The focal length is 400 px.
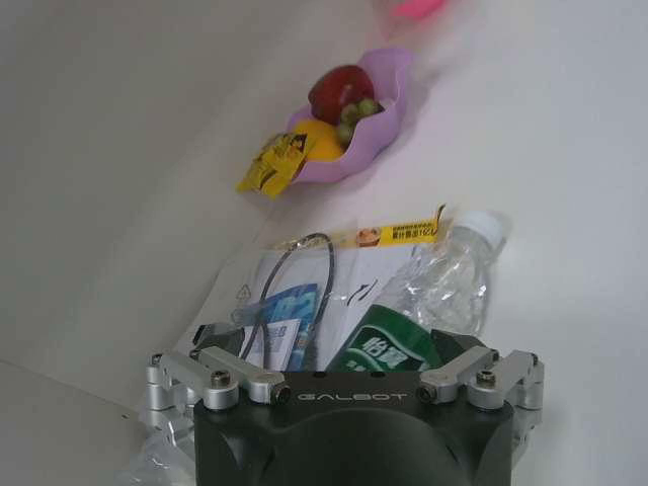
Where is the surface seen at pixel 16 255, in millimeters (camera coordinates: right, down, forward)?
(-320, 10, 413)

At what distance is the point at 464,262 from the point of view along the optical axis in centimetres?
25.2

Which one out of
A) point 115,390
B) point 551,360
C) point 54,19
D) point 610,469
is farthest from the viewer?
point 115,390

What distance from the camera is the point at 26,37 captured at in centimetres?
39.0

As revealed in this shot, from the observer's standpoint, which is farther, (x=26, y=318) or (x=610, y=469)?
(x=26, y=318)

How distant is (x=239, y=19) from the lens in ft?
1.70

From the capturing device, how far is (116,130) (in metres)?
0.46

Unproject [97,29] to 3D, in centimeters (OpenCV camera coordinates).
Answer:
(-24.2, -23.6, 42.6)

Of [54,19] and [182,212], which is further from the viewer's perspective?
[182,212]

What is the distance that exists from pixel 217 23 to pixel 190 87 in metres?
0.09

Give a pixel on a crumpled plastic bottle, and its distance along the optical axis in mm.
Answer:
(430, 304), 242 mm

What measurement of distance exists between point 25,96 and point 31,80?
1.8cm

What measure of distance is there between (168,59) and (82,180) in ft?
0.58

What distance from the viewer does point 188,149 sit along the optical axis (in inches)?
19.80

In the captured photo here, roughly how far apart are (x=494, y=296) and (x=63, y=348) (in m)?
0.45

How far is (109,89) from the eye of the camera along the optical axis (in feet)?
1.46

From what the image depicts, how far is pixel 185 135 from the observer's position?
50.0 centimetres

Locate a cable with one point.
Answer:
(332, 267)

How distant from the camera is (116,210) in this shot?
0.47m
